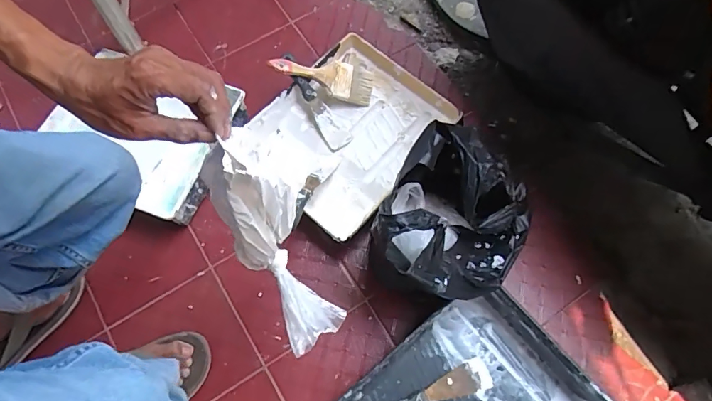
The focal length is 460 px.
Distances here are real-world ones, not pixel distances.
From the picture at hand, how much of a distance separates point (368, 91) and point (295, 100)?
0.146 meters

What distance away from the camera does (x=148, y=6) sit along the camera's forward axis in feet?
3.520

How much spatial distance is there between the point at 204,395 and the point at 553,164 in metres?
0.775

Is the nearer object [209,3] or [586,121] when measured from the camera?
[586,121]

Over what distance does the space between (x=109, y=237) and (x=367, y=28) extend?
2.309ft

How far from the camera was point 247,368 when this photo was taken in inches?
30.86

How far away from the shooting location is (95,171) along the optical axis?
0.545 meters

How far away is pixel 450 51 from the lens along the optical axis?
105.6 cm

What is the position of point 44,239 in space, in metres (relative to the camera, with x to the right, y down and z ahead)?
(-0.366, 0.045, 0.546)

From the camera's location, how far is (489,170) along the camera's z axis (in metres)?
0.681

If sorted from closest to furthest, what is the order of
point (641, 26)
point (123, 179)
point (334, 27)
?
point (123, 179) < point (641, 26) < point (334, 27)

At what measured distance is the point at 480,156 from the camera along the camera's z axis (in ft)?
2.274

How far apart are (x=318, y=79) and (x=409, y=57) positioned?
250 mm

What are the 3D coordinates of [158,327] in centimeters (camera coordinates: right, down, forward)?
(-34.8, 22.4, 82.1)

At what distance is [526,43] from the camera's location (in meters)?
0.806

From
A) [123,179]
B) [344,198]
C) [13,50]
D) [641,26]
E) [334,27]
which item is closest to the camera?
[13,50]

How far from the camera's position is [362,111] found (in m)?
0.926

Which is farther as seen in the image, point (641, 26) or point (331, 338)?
point (331, 338)

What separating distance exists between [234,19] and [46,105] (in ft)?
1.494

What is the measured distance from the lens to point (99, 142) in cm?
57.7

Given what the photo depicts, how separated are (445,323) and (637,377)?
0.328 meters

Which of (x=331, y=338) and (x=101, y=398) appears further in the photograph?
(x=331, y=338)

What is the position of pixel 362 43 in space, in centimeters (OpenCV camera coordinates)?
(1.4, -31.8, 93.8)
